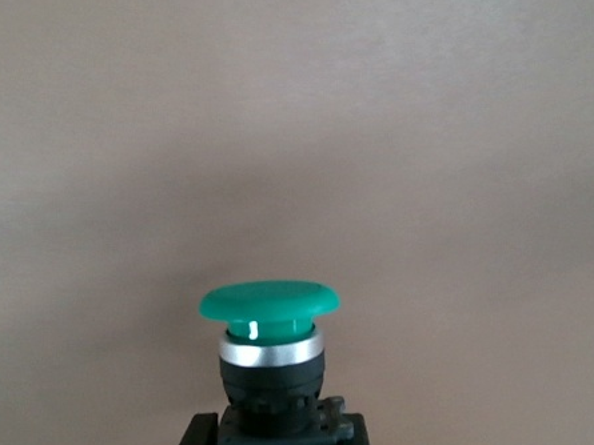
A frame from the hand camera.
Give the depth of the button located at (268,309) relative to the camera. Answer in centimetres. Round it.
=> Around 14 centimetres
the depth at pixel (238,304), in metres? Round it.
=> Around 0.14 metres
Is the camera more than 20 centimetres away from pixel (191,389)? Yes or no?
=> Yes
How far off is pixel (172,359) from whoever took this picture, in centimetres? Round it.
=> Around 30 centimetres
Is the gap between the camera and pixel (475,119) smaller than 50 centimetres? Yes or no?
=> Yes
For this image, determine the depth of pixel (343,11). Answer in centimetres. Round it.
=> Around 26 centimetres
